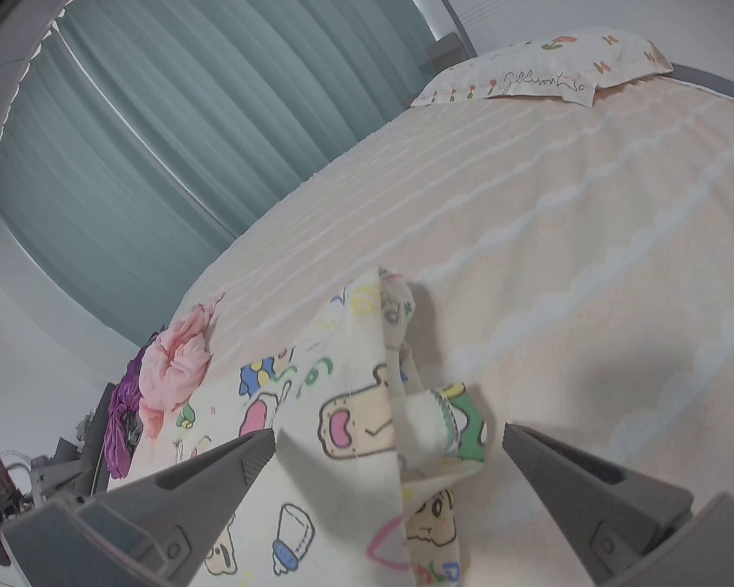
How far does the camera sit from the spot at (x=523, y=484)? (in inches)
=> I'd say 2.7 inches.
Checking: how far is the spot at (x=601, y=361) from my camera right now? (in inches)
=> About 3.1 inches.
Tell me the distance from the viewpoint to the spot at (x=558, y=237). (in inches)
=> I'd estimate 5.2 inches.
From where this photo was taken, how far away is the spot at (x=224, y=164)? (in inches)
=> Estimated at 46.7 inches.
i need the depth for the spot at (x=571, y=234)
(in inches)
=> About 5.0 inches from the camera.
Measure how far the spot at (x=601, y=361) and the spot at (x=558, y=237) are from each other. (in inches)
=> I'd say 3.6 inches.
